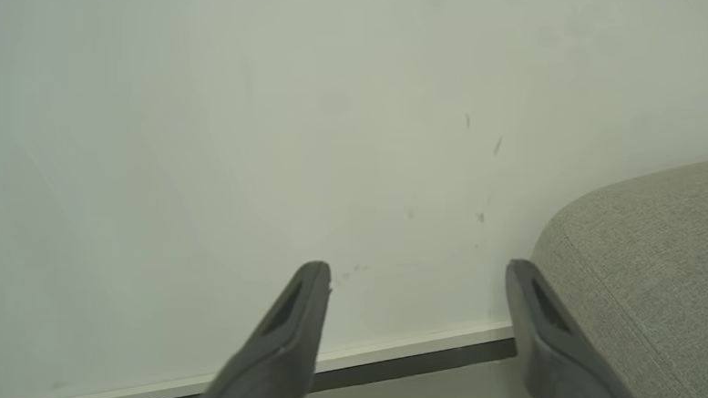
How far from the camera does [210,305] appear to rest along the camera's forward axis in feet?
2.076

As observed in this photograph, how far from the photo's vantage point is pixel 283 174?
1.818 feet

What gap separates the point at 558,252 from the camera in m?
0.355

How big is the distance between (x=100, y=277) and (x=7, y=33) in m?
0.292

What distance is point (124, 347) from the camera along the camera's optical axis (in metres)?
0.674

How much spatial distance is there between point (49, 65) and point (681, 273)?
24.66 inches

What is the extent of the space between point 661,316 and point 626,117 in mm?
330

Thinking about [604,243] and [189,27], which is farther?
[189,27]

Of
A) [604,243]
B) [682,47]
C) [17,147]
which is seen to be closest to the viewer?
[604,243]

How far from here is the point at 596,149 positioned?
0.501 metres

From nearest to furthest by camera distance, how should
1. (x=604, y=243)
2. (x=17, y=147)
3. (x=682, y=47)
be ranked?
(x=604, y=243) < (x=682, y=47) < (x=17, y=147)

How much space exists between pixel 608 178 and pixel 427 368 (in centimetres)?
37.6

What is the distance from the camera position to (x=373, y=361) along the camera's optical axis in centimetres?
62.6

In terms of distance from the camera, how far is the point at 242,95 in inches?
20.73

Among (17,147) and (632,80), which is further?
(17,147)

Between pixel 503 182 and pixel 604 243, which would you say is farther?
pixel 503 182

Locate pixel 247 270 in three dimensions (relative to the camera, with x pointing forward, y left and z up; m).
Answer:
(0.608, 0.137, -0.096)

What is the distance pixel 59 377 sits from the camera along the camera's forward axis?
0.705 meters

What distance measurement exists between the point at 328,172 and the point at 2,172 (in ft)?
1.251

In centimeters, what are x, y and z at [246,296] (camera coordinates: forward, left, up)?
(62.2, 14.3, -13.4)

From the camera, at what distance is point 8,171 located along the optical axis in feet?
1.923

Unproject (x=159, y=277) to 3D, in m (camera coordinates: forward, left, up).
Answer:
(0.623, 0.252, -0.105)

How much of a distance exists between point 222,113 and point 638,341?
469 millimetres
